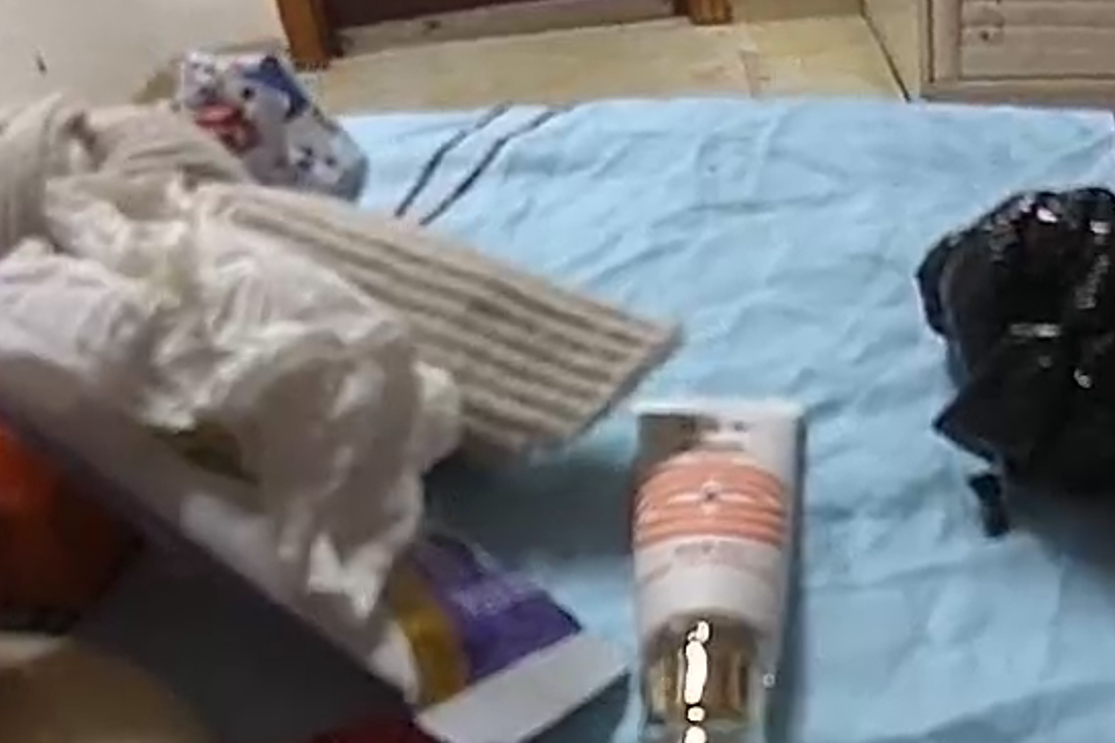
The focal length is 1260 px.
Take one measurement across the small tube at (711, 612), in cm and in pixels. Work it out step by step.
True size ≈ 2.0 cm
Endpoints: (635, 608), (784, 616)
Apparent size = √((784 − 635)² + (616 − 608)²) = 149 px
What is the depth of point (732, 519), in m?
0.178
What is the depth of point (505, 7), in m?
2.447
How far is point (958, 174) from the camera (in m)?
0.252
